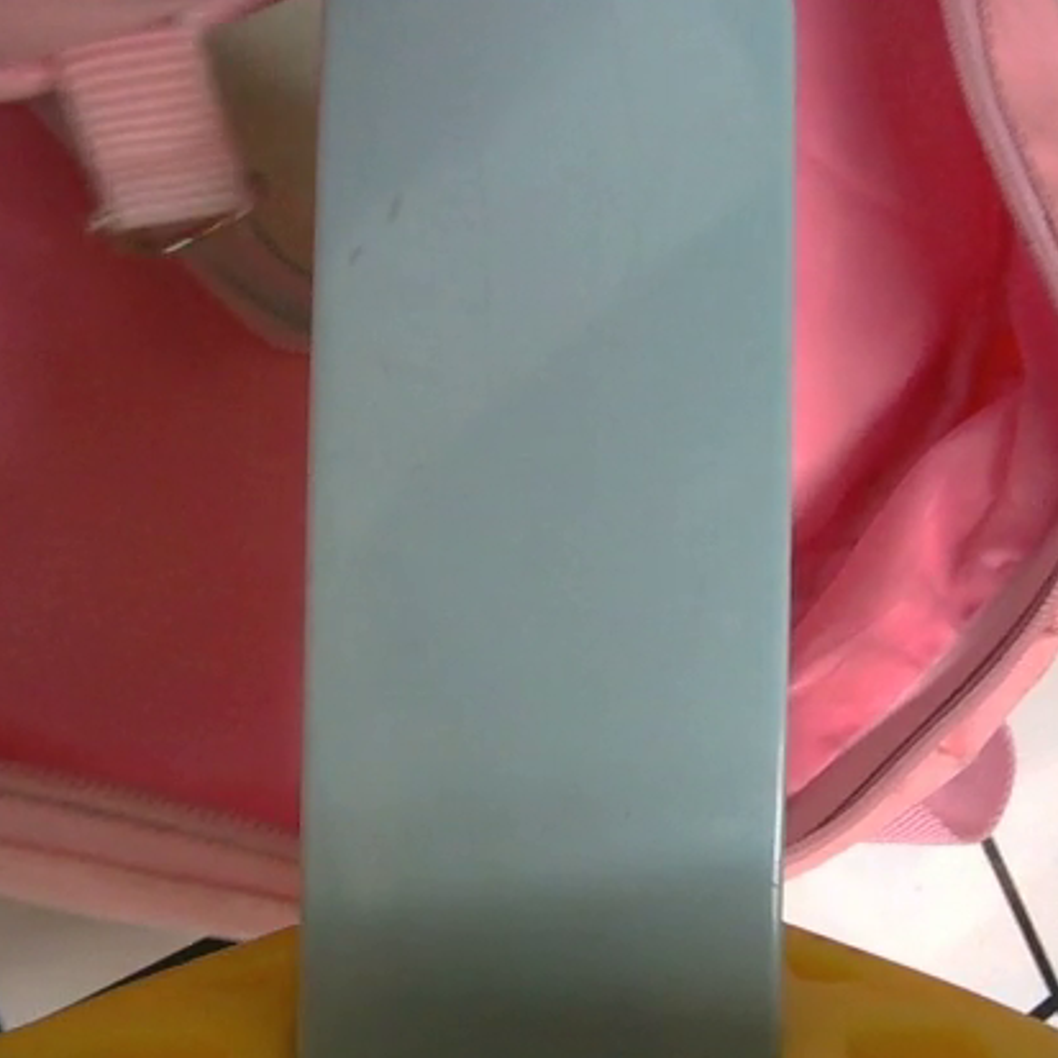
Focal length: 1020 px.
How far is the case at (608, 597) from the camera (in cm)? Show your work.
Physical size ≈ 3.1 cm
Edges: (312, 593), (788, 600)
Apparent size = sqrt((788 - 312)^2 + (600 - 593)^2) = 476 px
Distance = focal length * physical size / apparent size = 1020 * 3.1 / 476 = 6.6 cm
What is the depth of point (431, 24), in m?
0.067
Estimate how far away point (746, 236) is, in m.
0.067
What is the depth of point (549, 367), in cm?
6.6
